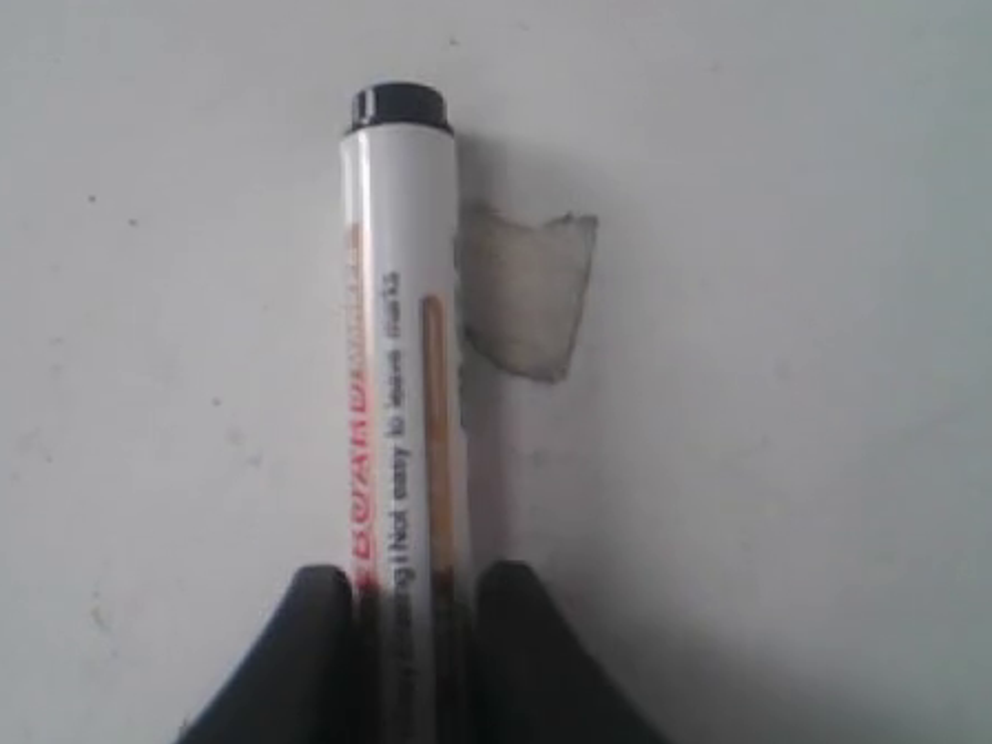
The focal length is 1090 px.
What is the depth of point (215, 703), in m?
0.09
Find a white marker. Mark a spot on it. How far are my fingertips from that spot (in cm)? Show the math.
Where the fingertips would meet: pixel (412, 649), depth: about 12.0 cm
White marker: pixel (397, 147), depth: about 11.8 cm
Forward = object depth - fingertip depth = 11.8 - 12.0 = -0.2 cm
Right of the fingertips: about -0.2 cm
Down from the fingertips: about -5.5 cm
Straight-line distance = sqrt(forward^2 + right^2 + down^2) = sqrt((-0.2)^2 + (-0.2)^2 + (-5.5)^2) = 5.5 cm
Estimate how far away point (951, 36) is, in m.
0.13
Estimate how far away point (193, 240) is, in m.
0.14
